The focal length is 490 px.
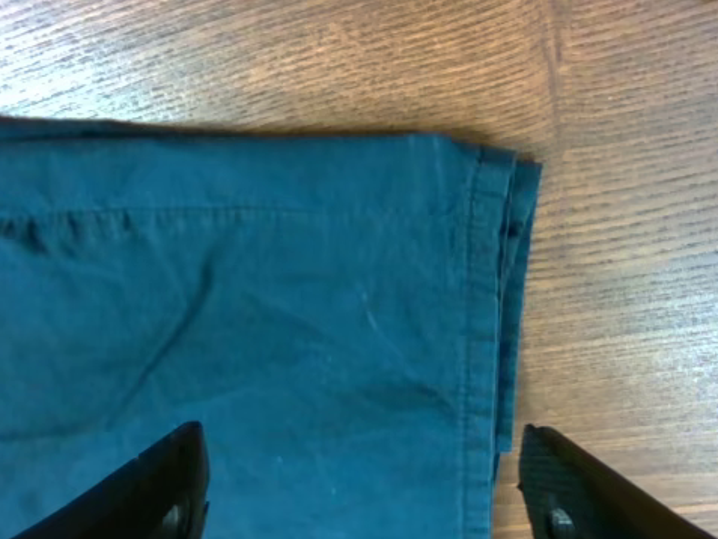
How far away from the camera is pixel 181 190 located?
17.3 cm

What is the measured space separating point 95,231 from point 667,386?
224 millimetres

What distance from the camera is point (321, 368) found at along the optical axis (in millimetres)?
195

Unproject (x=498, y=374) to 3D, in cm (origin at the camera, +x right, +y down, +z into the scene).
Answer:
(5.4, 4.1, 18.7)

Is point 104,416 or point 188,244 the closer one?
point 188,244

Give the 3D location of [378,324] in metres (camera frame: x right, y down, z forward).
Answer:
(0.008, 0.021, 0.185)

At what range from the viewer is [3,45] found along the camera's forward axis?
162mm

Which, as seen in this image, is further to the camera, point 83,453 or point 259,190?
point 83,453

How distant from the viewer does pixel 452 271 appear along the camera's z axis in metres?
0.173

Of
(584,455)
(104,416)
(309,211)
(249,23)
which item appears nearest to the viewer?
(584,455)

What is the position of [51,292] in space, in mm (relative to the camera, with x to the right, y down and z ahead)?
(-121, 9, 196)

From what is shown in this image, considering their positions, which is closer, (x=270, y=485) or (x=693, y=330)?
(x=693, y=330)

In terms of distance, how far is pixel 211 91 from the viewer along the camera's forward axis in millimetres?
159

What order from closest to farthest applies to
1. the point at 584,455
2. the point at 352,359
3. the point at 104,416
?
the point at 584,455
the point at 352,359
the point at 104,416

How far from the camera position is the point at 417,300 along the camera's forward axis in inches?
7.04

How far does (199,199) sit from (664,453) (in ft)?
0.687

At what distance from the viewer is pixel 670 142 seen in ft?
0.486

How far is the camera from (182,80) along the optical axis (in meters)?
0.159

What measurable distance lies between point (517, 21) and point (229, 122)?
0.095 metres

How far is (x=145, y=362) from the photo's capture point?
0.664 ft

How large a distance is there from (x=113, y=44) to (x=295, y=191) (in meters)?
0.074
